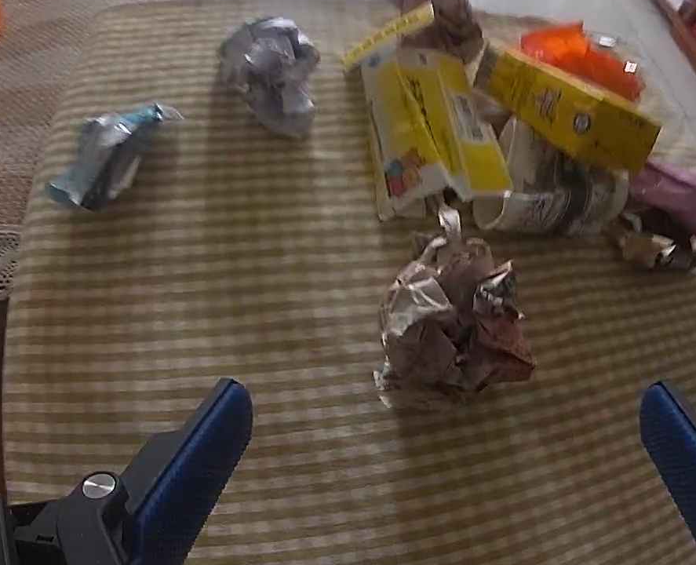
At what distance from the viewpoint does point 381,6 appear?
0.36 meters

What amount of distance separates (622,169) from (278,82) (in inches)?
8.07

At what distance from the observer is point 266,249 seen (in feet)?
0.84

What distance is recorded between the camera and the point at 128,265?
0.800 ft

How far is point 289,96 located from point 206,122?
58 mm

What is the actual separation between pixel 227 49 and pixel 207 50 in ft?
0.18

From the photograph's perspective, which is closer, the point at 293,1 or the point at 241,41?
the point at 241,41

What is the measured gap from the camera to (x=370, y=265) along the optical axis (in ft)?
0.86

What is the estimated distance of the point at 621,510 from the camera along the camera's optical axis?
214mm

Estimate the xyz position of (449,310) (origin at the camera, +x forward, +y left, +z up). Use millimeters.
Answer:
(173, -37, -10)

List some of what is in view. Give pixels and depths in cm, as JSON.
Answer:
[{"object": "crumpled brown paper ball", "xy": [455, 329], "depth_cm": 18.6}, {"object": "grey crumpled paper wad", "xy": [275, 74], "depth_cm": 26.2}, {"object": "small blue-and-silver wrapper", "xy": [110, 156], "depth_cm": 22.7}, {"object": "flattened yellow carton", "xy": [438, 129], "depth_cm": 27.5}]

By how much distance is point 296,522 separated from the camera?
0.664ft

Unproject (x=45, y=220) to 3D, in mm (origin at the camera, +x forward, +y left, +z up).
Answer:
(247, 185, 33)

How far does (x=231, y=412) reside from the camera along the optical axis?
10.9 cm

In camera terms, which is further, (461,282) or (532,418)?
(532,418)

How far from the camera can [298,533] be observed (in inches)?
7.89

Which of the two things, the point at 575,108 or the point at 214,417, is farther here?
the point at 575,108

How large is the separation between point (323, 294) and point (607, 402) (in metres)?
0.17
